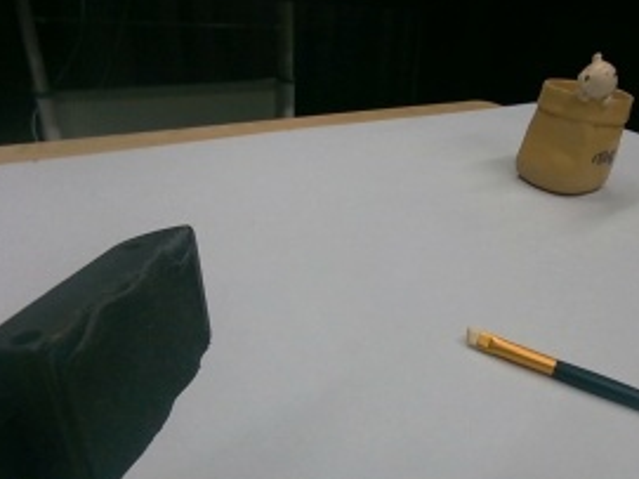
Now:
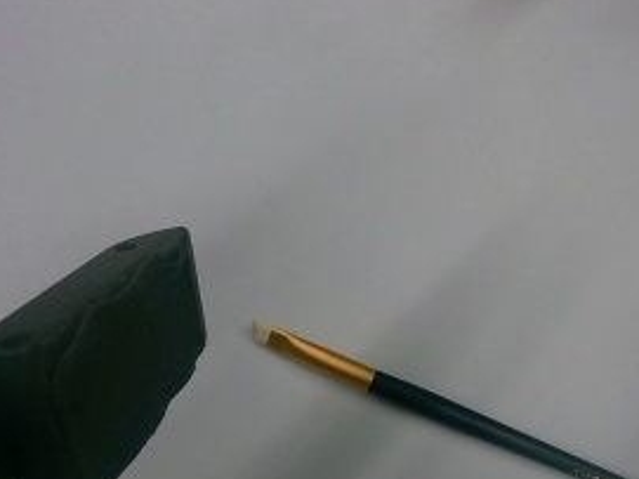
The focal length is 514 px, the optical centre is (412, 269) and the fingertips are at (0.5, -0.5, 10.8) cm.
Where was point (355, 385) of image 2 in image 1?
[541, 371]
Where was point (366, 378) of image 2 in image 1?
[550, 365]
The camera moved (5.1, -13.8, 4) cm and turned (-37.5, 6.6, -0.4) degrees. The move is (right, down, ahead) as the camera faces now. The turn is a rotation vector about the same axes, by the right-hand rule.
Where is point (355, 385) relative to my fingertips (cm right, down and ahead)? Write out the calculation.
Match in image 1: (541, 371)
Lens distortion: small
Corrected for the turn = (541, 371) rotated by (37.5, -6.6, 0.4) degrees = (487, 17)
Parallax in y = 17 - 385 = -368 px
Pixels from centre = 17 - 269 = -252 px
Depth = (focal length * move down - pixels from centre * move ahead) / parallax = (514 * (-13.8) - (-252) * 4) / (-368) = (-7093.2 - (-1008)) / (-368) = -6085.2 / (-368) = 16.5 cm
Right of the camera = (x - centre x) * depth / focal length = (355 - 412) * 16.5 / 514 = -1.8 cm
Down from the camera = (y - centre y) * depth / focal length = (385 - 269) * 16.5 / 514 = 3.7 cm
From the fingertips = (right, down, depth) - fingertips = (-1.8, 3.7, 16.5) - (0.5, -0.5, 10.8) = (-2.3, 4.2, 5.7) cm
Between the fingers? no
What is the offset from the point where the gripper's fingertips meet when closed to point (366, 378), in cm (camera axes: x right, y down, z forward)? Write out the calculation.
Match in image 1: (550, 365)
Lens distortion: small
Corrected for the turn = (550, 365) rotated by (37.5, -6.6, 0.4) degrees = (497, 11)
Parallax in y = 11 - 378 = -367 px
Pixels from centre = 11 - 269 = -258 px
Depth = (focal length * move down - pixels from centre * move ahead) / parallax = (514 * (-13.8) - (-258) * 4) / (-367) = (-7093.2 - (-1032)) / (-367) = -6061.2 / (-367) = 16.5 cm
Right of the camera = (x - centre x) * depth / focal length = (366 - 412) * 16.5 / 514 = -1.5 cm
Down from the camera = (y - centre y) * depth / focal length = (378 - 269) * 16.5 / 514 = 3.5 cm
From the fingertips = (right, down, depth) - fingertips = (-1.5, 3.5, 16.5) - (0.5, -0.5, 10.8) = (-2.0, 4.0, 5.7) cm
Between the fingers? no
